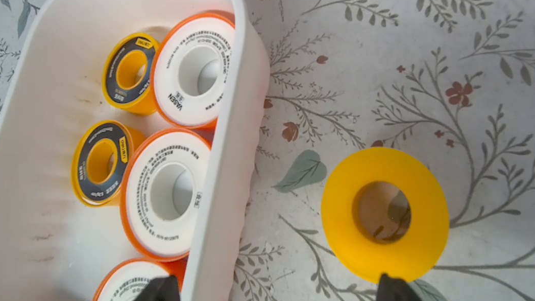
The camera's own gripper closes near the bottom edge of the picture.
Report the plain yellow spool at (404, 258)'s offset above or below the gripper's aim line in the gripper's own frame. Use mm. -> down 40 mm
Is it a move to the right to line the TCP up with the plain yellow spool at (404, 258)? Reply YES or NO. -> YES
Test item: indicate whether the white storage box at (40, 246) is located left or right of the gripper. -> left
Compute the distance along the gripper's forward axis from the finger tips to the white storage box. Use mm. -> ~110 mm
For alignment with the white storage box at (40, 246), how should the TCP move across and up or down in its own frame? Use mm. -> left 167 mm, down 102 mm
